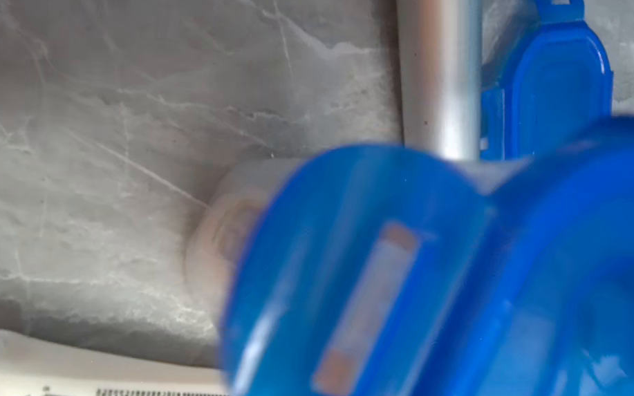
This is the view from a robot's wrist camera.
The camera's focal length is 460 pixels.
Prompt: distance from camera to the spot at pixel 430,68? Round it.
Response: 8 inches.

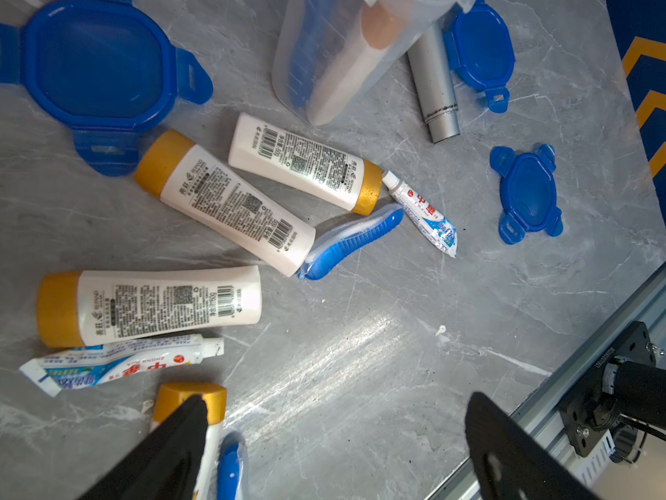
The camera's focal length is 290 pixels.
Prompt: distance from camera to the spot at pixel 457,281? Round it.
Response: 12 inches.

